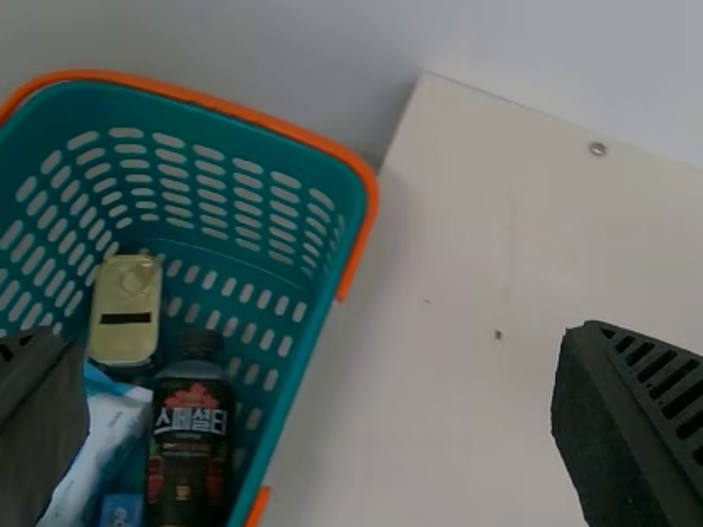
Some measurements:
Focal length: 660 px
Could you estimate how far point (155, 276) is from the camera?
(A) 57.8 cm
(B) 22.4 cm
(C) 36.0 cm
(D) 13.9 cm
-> A
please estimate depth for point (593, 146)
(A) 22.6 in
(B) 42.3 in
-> A
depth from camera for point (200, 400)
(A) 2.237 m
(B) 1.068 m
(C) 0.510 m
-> C
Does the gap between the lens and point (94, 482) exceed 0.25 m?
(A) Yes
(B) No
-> A
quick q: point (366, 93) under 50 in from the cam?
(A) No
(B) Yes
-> B
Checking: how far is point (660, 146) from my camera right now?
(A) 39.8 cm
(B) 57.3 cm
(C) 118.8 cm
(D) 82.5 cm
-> B
